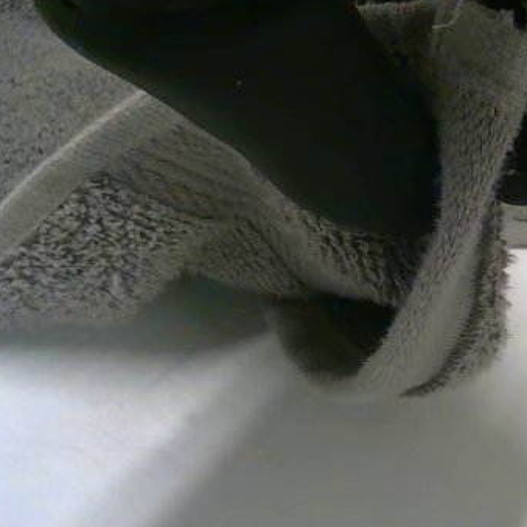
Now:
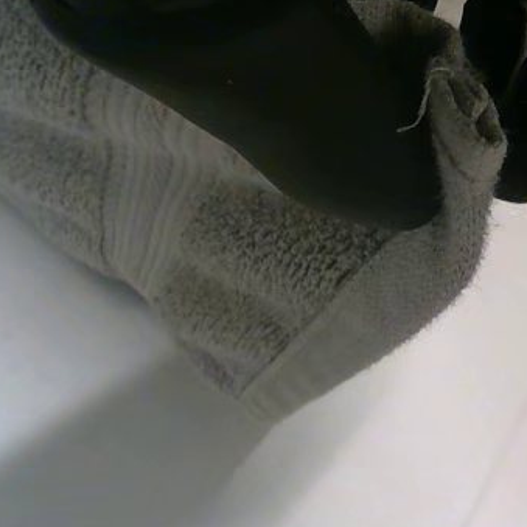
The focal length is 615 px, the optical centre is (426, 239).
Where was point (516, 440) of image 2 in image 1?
out of view
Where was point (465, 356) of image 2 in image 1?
out of view
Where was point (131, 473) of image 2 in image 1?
out of view
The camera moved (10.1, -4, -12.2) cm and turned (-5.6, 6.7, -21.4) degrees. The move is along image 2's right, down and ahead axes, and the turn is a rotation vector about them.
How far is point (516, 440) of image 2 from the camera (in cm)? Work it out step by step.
In image 1: out of view, so can't triangulate
Estimated depth ~ 49.2 cm
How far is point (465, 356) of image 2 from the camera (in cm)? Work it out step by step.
In image 1: out of view, so can't triangulate
Estimated depth ~ 50.4 cm
